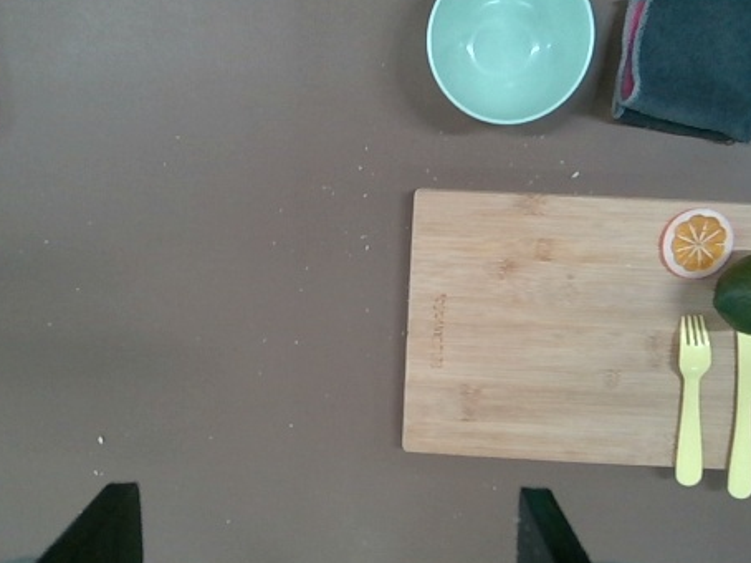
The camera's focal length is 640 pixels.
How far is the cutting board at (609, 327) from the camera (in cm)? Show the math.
Real size ≈ 23.7 cm
Endpoints: (603, 462), (616, 198)
Size in the image = √((616 - 603)² + (462 - 198)²) = 264 px
Depth = focal length × real size / size in the image = 640 × 23.7 / 264 = 57.5 cm
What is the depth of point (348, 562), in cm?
62.9
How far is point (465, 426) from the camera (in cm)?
57.1
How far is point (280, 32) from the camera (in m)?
0.517
